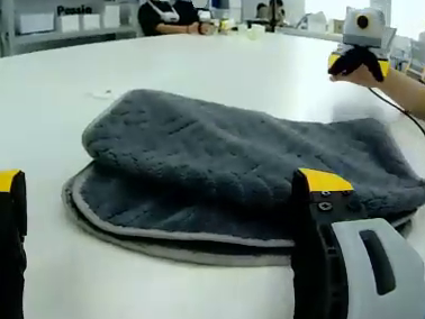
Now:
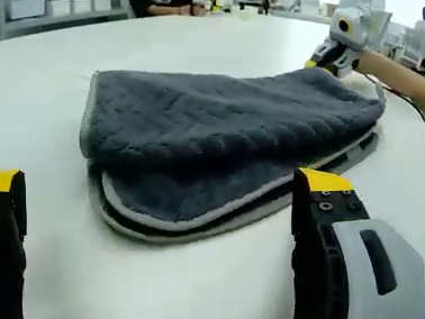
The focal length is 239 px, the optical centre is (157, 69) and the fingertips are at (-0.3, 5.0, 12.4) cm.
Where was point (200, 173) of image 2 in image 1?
[206, 198]
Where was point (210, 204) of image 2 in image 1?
[219, 230]
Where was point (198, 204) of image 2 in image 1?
[205, 228]
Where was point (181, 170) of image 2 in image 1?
[185, 191]
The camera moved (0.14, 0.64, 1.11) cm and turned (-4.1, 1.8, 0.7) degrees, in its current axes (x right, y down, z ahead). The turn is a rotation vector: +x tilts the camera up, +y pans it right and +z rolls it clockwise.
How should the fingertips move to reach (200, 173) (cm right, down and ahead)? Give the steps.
Match in image 1: (206, 198)
Lens distortion: too large to triangulate
Depth ≈ 14.9 cm
Right of the camera ≈ 2.9 cm
Down from the camera ≈ 7.0 cm
From the fingertips = (right, down, depth) - fingertips = (2.9, 7.0, 14.9) - (-0.3, 5.0, 12.4) = (3.2, 2.0, 2.5) cm
Between the fingers? no
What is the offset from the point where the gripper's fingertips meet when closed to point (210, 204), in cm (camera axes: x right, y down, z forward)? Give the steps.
Match in image 1: (219, 230)
Lens distortion: too large to triangulate
Depth ≈ 13.0 cm
Right of the camera ≈ 3.3 cm
Down from the camera ≈ 8.5 cm
From the fingertips = (right, down, depth) - fingertips = (3.3, 8.5, 13.0) - (-0.3, 5.0, 12.4) = (3.6, 3.5, 0.6) cm
Between the fingers? no
